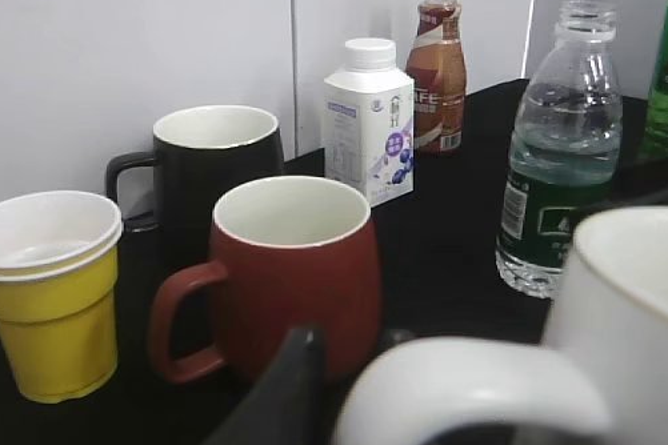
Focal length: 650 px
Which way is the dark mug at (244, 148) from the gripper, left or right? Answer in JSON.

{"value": "left"}

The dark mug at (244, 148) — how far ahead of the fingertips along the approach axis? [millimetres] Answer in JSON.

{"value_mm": 281}

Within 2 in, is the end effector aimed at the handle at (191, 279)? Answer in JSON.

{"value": false}

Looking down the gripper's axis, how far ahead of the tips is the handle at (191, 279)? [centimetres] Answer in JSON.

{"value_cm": 15.7}

